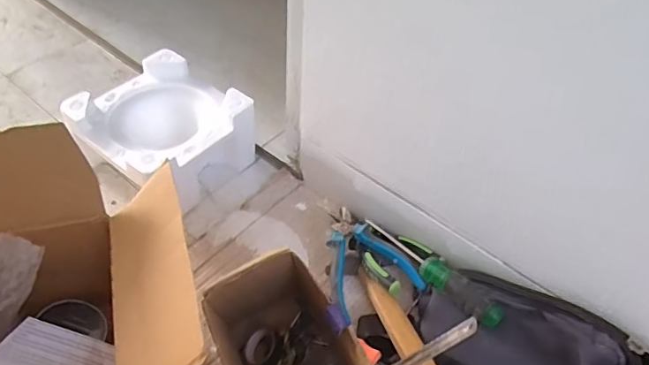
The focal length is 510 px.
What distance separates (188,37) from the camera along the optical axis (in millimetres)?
1011

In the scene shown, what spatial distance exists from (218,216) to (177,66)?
0.801 ft

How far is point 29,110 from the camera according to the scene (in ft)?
2.858

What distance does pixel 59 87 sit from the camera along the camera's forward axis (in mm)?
918

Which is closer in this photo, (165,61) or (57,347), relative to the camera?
(57,347)

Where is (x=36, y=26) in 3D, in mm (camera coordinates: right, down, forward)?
(-610, -329, 1056)

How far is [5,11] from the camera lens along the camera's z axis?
1052 millimetres

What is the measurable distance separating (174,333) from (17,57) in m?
0.837

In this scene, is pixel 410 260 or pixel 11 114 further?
pixel 11 114

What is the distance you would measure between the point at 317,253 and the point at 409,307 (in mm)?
142

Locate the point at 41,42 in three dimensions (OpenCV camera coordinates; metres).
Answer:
(-0.583, -0.287, 1.025)

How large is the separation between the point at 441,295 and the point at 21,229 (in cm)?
46.0

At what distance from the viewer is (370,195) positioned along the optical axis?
0.697m

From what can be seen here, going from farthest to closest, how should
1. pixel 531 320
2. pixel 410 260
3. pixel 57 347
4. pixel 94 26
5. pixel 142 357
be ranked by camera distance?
1. pixel 94 26
2. pixel 410 260
3. pixel 531 320
4. pixel 57 347
5. pixel 142 357

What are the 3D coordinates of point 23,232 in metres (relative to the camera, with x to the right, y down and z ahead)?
(-0.294, 0.049, 0.482)

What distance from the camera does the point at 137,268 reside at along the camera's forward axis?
17.60 inches

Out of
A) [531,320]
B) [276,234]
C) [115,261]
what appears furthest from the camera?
[276,234]

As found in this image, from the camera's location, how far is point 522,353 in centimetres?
57.4

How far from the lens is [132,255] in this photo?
45.7 cm

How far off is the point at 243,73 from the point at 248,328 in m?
0.493

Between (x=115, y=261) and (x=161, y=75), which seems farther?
(x=161, y=75)

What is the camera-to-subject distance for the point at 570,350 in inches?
21.89

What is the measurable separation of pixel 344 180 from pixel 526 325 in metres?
0.291
